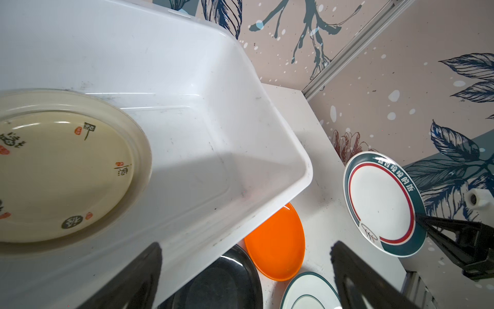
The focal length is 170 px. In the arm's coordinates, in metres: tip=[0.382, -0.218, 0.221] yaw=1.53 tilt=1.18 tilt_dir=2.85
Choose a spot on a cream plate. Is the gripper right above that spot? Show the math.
Cream plate: at (67, 165)
Spot straight below the gripper: (204, 263)
Offset right in the picture ≈ -0.149 m
Offset up in the picture ≈ 0.105 m
Picture right, in the arm's axes = (cos(yaw), sin(yaw)) = (cos(1.53), sin(1.53)) = (0.041, 0.999)
Picture up, in the arm's axes = (-sin(yaw), cos(yaw)) = (-0.999, 0.041)
Move = offset right × picture right + offset up × picture up = -0.149 × (0.041, 0.999) + 0.105 × (-0.999, 0.041) = (-0.111, -0.145) m
Target = tip + move = (0.382, -0.218) + (-0.111, -0.145) = (0.271, -0.363) m
Length of the move = √((-0.111)² + (-0.145)²) = 0.183 m
Lined up (within 0.02 m)? 0.183 ≥ 0.02, so no
